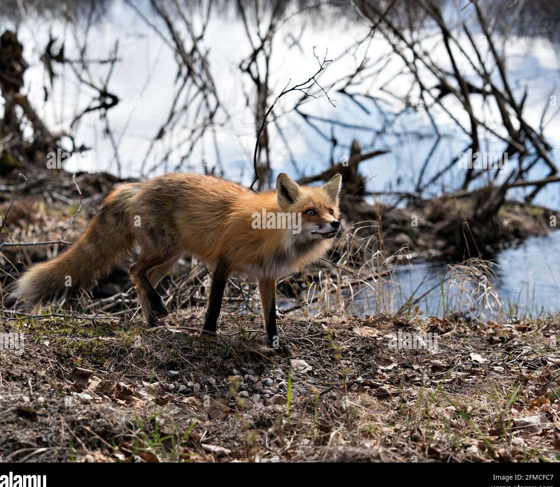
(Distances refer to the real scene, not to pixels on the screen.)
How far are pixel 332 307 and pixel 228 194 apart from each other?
200cm

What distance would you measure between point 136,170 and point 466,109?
6.40 meters

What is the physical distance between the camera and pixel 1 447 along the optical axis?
3.12 metres

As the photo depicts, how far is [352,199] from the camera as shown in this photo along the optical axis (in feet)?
34.6

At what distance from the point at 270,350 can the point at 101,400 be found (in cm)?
146

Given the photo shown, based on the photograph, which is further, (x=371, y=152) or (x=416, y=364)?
(x=371, y=152)

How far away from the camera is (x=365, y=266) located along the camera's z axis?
7702 mm

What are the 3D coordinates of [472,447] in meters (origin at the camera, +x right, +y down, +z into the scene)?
(1.09, 1.15, 3.37)

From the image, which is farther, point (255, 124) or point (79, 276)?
point (255, 124)

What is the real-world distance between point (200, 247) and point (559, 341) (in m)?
3.35

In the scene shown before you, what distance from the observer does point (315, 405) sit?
145 inches

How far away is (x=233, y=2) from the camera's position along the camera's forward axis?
885 inches

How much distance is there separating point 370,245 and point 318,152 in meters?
4.53

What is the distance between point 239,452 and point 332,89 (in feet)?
39.3

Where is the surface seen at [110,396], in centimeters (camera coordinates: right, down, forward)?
(-112, 101, 393)

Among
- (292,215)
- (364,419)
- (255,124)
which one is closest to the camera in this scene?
(364,419)

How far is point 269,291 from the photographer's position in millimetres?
4980

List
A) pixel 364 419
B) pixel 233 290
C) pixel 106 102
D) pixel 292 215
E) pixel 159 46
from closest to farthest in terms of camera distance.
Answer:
pixel 364 419 < pixel 292 215 < pixel 233 290 < pixel 106 102 < pixel 159 46

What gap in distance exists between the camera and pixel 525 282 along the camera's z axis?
7.51m

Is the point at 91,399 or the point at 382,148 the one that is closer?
the point at 91,399

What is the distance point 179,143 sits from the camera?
12.1m

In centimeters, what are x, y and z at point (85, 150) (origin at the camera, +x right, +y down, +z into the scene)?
(-370, -177, 1131)
